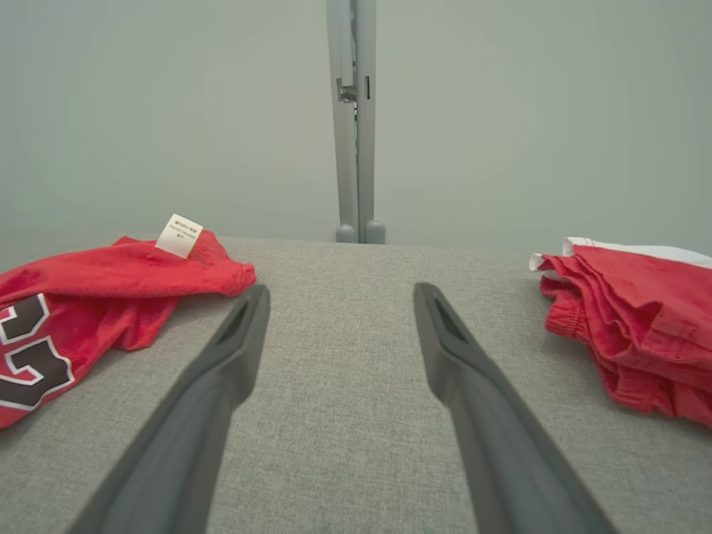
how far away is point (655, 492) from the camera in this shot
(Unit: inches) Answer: Point (655, 492) sits about 6.9 in away.
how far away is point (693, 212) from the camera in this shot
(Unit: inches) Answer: Point (693, 212) sits about 25.2 in away.
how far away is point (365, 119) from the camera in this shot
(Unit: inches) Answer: Point (365, 119) sits about 24.2 in away.
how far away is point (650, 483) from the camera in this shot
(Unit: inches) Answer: Point (650, 483) sits about 7.0 in away.
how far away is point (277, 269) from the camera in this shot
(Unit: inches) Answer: Point (277, 269) sits about 13.6 in away.
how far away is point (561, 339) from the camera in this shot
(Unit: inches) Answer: Point (561, 339) sits about 10.3 in away.
